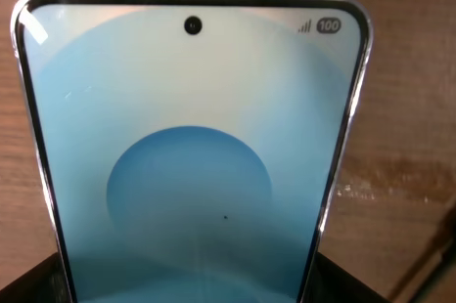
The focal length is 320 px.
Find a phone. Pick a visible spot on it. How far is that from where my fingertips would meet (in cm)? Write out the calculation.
Where the fingertips would meet: at (186, 269), depth ≈ 9.5 cm
Phone: at (192, 89), depth ≈ 6.4 cm
Ahead = object depth − fingertip depth = 6.4 − 9.5 = -3.1 cm
Right of the fingertips ≈ 0.2 cm
Down from the fingertips ≈ -4.7 cm
Total distance = √(ahead² + right² + down²) = √((-3.1)² + 0.2² + (-4.7)²) = 5.6 cm
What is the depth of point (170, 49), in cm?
6.1
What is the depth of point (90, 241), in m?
0.08
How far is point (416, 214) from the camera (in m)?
0.12
